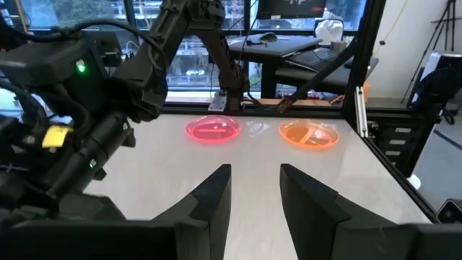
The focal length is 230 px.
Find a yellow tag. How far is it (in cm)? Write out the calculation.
Position in the image: (55, 136)
Opposite edges: (48, 148), (62, 125)
Apparent size = √((62 − 48)² + (148 − 125)²) = 27 px
Actual size ≈ 2.1 cm
Depth = focal length × actual size / apparent size = 230 × 2.1 / 27 = 17.9 cm
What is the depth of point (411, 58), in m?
3.142
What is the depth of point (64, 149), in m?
0.197
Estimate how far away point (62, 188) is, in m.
0.191
